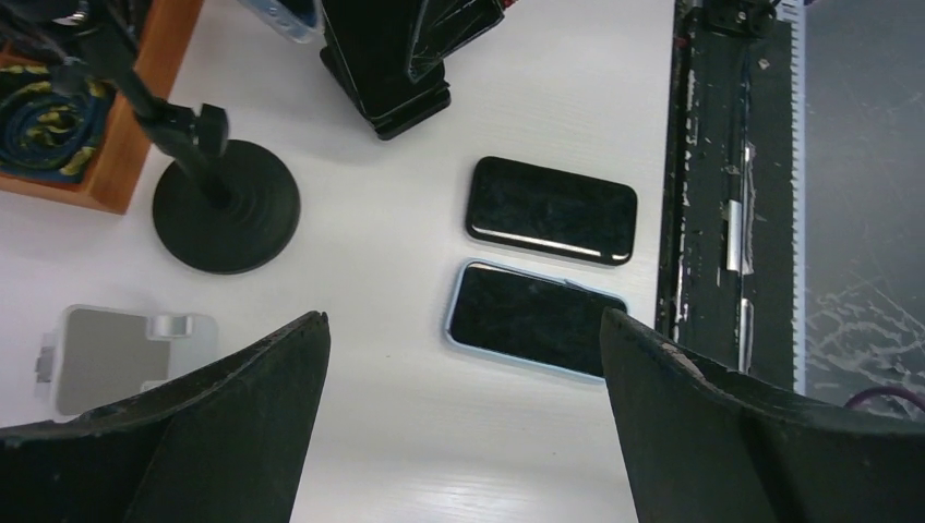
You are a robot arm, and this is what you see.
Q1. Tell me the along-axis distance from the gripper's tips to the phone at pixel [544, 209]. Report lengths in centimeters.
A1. 21.8

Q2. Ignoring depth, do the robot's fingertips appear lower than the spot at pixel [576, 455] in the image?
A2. no

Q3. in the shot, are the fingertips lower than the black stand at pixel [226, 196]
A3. yes

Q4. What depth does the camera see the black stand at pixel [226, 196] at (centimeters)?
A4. 36.4

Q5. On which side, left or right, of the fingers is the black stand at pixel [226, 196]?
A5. left

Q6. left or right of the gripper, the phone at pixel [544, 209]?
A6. right

